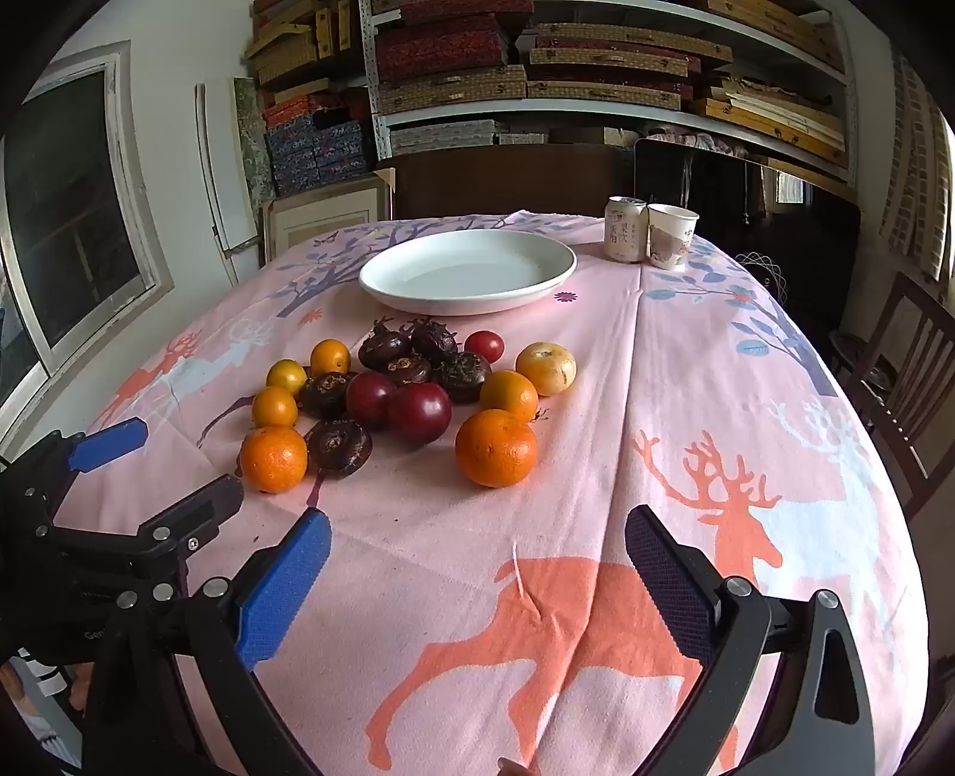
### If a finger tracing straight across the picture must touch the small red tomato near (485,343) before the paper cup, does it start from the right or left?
Left

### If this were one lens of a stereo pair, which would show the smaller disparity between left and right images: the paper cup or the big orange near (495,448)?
The paper cup

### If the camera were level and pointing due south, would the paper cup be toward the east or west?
West

